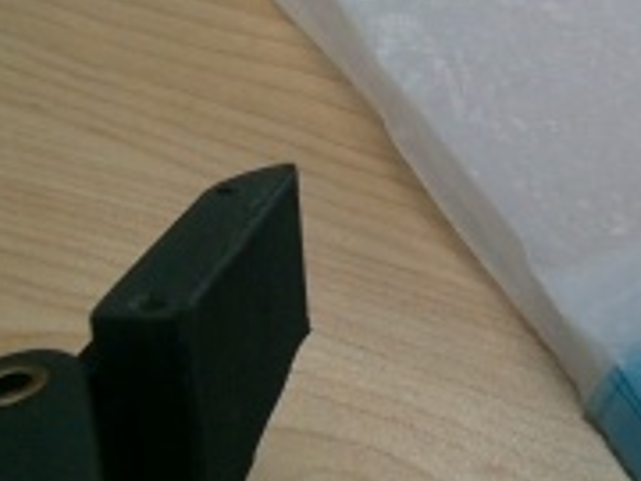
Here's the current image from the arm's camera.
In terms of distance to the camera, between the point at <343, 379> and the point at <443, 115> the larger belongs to the point at <443, 115>.
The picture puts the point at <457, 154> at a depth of 16.6 cm.
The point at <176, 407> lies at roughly 7.2 cm from the camera.
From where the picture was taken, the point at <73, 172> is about 19.6 cm away.
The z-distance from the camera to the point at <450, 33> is 19.9 cm.
